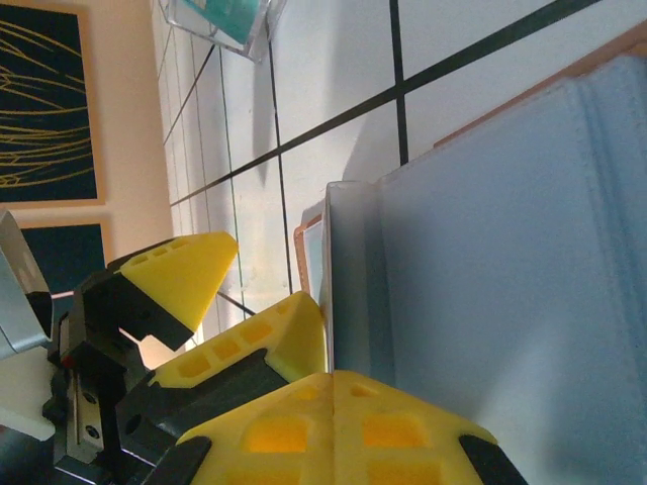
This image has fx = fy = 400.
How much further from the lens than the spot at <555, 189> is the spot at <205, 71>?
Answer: It's 26 cm farther away.
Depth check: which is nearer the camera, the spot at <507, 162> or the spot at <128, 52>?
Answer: Going with the spot at <507, 162>.
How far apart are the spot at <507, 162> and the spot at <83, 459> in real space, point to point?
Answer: Around 16 cm.
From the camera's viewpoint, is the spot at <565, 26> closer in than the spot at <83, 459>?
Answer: Yes
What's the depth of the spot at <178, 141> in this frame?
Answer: It's 51 cm away.
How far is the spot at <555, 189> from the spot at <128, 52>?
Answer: 80 cm or so.
